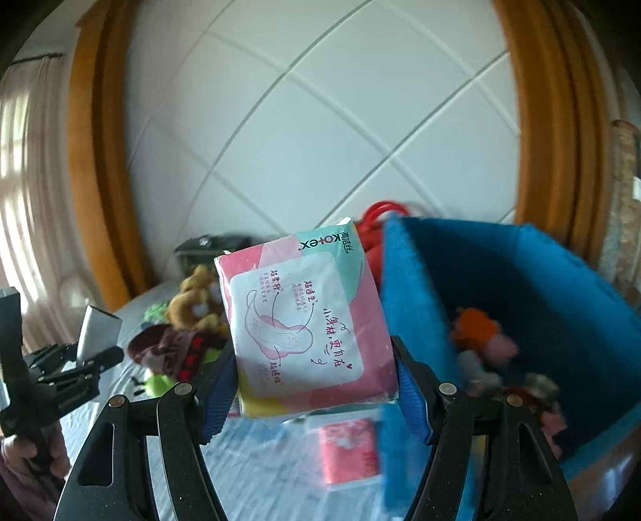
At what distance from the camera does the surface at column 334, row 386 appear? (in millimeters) Roughly 92mm from the viewpoint.
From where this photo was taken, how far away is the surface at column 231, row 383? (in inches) It's about 3.5in away.
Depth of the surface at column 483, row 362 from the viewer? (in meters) I'd estimate 0.436m.
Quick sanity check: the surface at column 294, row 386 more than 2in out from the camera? Yes.
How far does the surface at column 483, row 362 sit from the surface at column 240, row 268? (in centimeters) 56.8cm or so.
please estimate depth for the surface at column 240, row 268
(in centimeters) It's about 10.8cm away.
